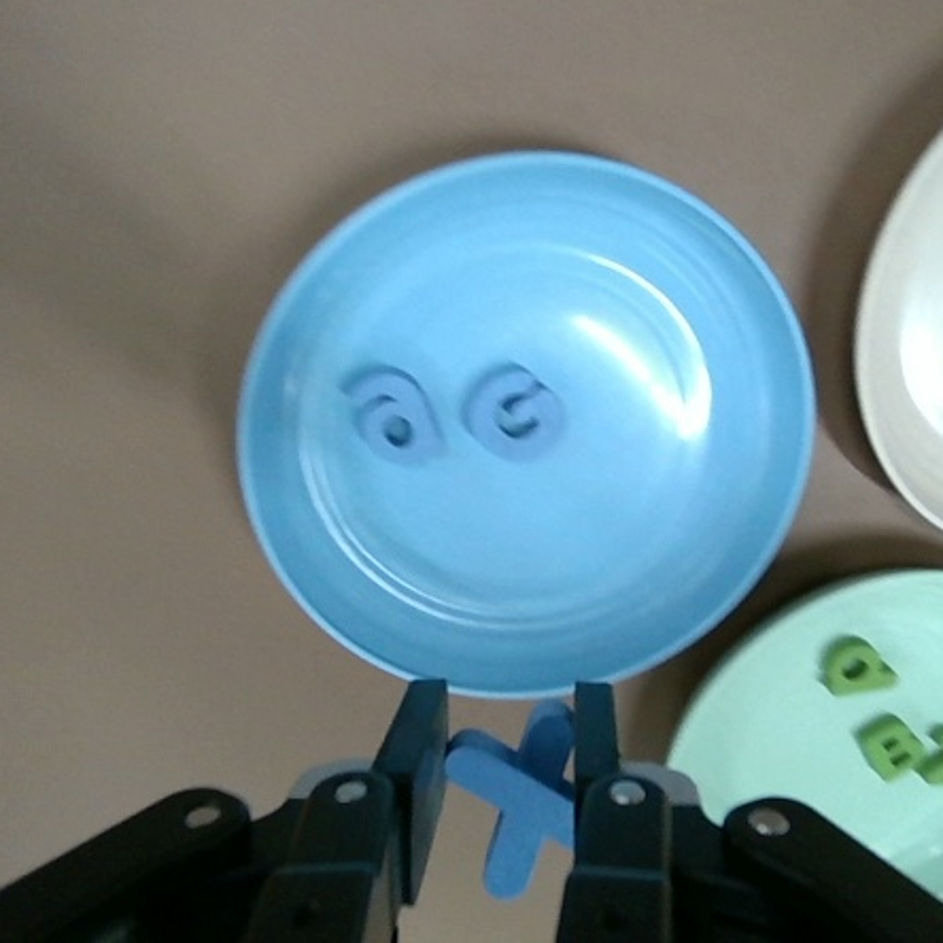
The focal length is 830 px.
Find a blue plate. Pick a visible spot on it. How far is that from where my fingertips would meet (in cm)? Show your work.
Where the fingertips would meet: at (509, 753), depth ≈ 16.4 cm
Blue plate: at (527, 410), depth ≈ 28.9 cm
Forward = object depth - fingertip depth = 28.9 - 16.4 = 12.5 cm
Right of the fingertips ≈ -0.1 cm
Down from the fingertips ≈ -7.3 cm
Straight-line distance = √(forward² + right² + down²) = √(12.5² + (-0.1)² + (-7.3)²) = 14.5 cm
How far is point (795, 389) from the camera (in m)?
0.292
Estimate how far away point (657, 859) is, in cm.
10.0
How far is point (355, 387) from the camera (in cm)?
28.1
